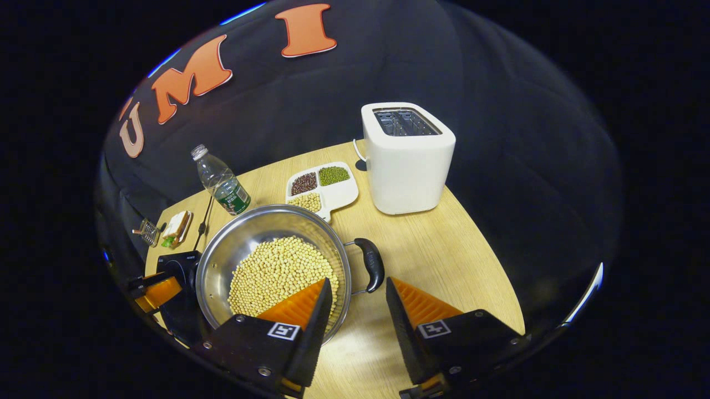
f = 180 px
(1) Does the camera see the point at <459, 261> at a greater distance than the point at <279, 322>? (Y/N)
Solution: Y
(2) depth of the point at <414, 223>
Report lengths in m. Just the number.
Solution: 0.273
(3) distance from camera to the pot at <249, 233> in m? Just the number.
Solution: 0.258
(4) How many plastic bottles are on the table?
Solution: One bottle.
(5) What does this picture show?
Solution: A two-jawed gripper reaches over a wooden table with a metal pot of pale beans, a divided dish of beans, a plastic bottle and a white toaster, in front of a dark curtain with orange letters.
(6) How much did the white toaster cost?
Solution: Can't tell from the photo.
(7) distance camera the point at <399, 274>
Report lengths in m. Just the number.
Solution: 0.219
